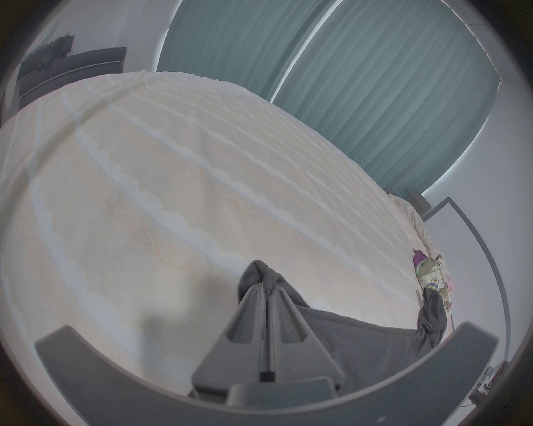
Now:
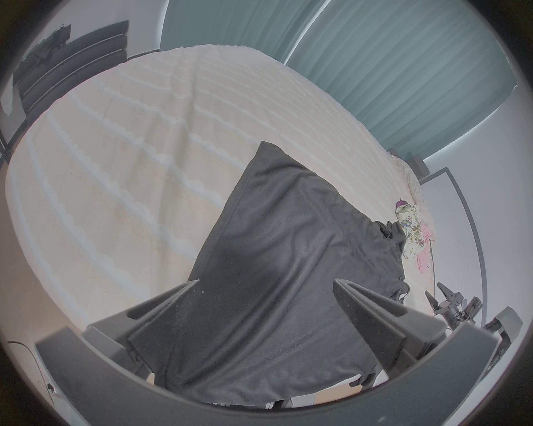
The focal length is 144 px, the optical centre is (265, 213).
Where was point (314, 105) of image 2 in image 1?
[298, 136]
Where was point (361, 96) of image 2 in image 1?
[353, 132]
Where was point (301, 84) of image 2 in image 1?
[285, 116]
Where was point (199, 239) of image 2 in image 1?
out of view
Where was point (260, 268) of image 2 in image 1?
out of view
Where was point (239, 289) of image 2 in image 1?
out of view
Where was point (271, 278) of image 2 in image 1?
out of view
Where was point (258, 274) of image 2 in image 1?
out of view
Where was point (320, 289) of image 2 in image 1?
out of view
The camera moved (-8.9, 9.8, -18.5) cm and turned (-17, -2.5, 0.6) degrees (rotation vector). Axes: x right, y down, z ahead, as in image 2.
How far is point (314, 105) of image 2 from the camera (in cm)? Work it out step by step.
In image 1: (298, 136)
Lens distortion: too large to triangulate
Depth by eye ~ 53.4 cm
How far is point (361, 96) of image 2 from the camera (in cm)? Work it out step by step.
In image 1: (353, 132)
Lens distortion: too large to triangulate
Depth by eye ~ 94.2 cm
